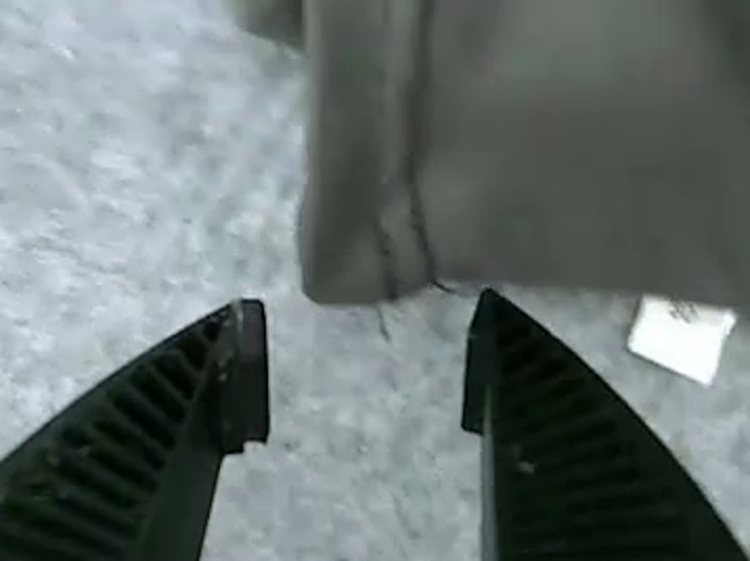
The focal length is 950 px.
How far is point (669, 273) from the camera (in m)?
0.16
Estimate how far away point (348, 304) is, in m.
0.16
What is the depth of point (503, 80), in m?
0.15
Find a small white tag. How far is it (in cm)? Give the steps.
Position in the image: (679, 333)
Endpoints: (636, 315), (721, 350)
Apparent size = sqrt((721 - 636)^2 + (350 - 315)^2) = 92 px
Actual size ≈ 1.7 cm
Distance = focal length * actual size / apparent size = 950 * 1.7 / 92 = 17.6 cm
